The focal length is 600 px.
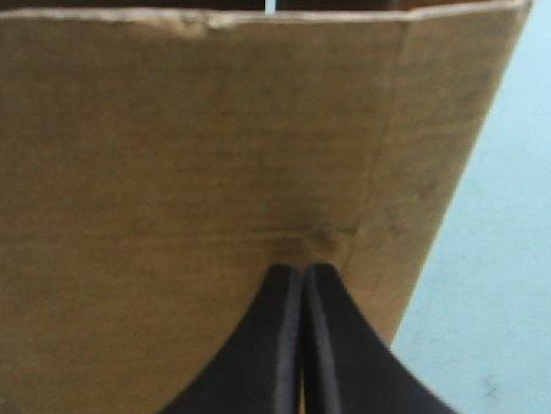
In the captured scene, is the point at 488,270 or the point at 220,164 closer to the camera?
the point at 220,164

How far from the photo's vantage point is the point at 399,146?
95 mm

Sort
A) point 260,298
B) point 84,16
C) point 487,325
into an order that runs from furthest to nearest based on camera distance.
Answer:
1. point 487,325
2. point 260,298
3. point 84,16

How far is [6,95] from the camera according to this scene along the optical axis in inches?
3.21

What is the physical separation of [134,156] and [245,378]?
36 millimetres

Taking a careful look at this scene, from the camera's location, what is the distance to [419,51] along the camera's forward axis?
82 millimetres

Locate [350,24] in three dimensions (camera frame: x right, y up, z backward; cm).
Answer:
(1.0, 2.4, -7.7)

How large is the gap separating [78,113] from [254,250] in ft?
0.135

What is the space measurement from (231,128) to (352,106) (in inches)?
0.72

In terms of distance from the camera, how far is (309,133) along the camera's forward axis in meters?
0.091

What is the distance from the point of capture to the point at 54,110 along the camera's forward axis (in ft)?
0.275

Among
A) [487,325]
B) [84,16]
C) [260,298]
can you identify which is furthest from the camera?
[487,325]

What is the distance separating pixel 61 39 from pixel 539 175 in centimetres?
29.2

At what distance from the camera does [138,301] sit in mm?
120

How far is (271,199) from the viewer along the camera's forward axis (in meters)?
0.101

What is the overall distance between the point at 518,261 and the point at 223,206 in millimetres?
220

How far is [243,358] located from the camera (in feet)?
0.284

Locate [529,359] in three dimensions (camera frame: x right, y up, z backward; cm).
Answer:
(10.5, -6.2, -25.4)

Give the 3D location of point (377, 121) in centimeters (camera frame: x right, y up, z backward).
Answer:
(1.6, 1.3, -9.0)

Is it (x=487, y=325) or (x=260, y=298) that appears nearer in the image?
(x=260, y=298)

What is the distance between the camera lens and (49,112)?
0.084m

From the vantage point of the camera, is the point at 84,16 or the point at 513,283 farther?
the point at 513,283

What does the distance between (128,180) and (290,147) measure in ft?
0.085
